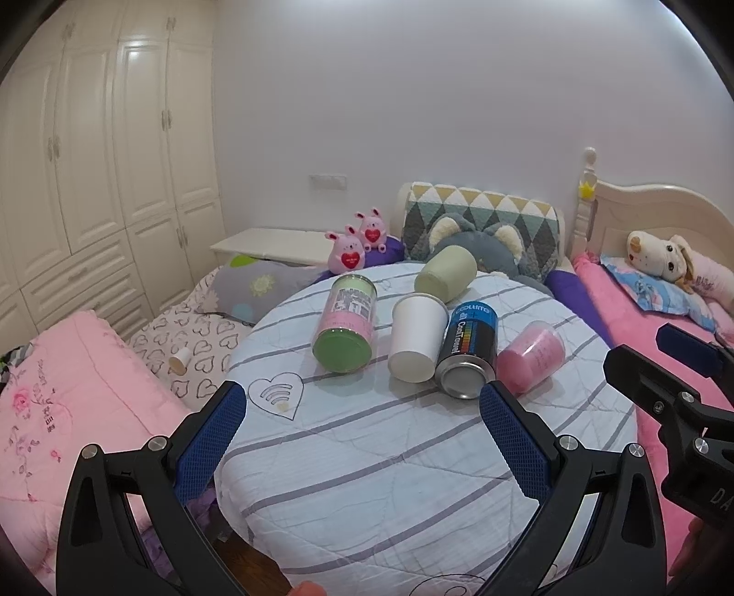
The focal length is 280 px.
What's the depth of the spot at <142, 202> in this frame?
Around 125.5 cm
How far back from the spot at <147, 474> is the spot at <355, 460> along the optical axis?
Around 17.2 cm
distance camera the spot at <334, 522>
Around 16.8 cm
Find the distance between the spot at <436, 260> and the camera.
Around 44.3 cm
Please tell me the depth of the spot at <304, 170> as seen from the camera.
Around 144.7 cm
